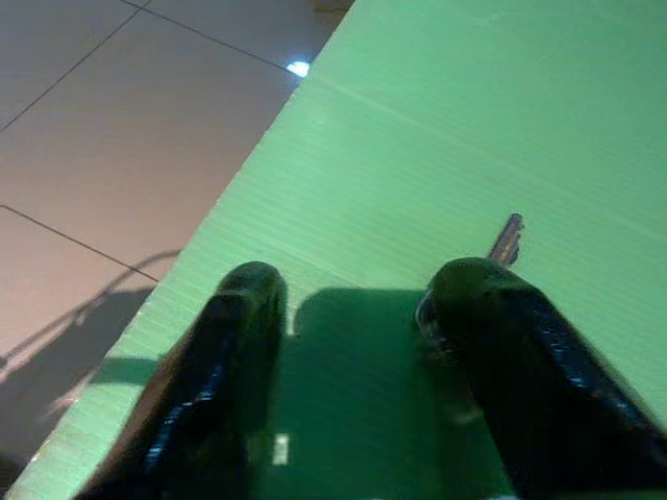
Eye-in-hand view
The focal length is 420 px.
Would you say the thin key-like blade at pixel [504, 242] sits under 62 mm away from the camera? Answer yes or no.
No
The point at [372, 470] is how far from the camera? A rough figure will do.
Roughly 89 mm
Where along the depth axis is the point at [278, 350], counting from the camera? A rough figure will do.
Roughly 98 mm
I'd like the distance from the camera to the point at [425, 145]. A rough figure will do.
Roughly 129 mm
If you measured straight from the thin key-like blade at pixel [504, 242] to the point at [372, 470] with a ruler, what would you get? A rough figure will do.
Roughly 69 mm
The point at [267, 374] is how far from the camera? A rough figure will do.
Roughly 94 mm
the point at [417, 414] or the point at [343, 169] nearer to camera
The point at [417, 414]
Range to the point at [346, 245]? A rough figure will do.
Roughly 112 mm
